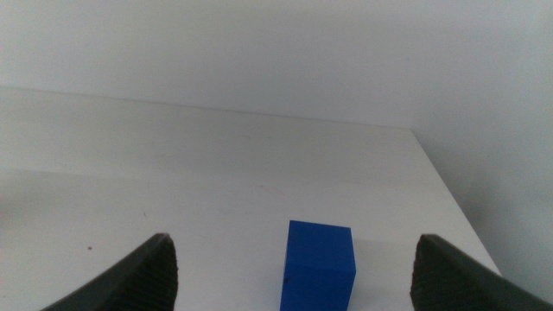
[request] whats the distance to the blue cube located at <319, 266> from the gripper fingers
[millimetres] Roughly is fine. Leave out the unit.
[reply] 152
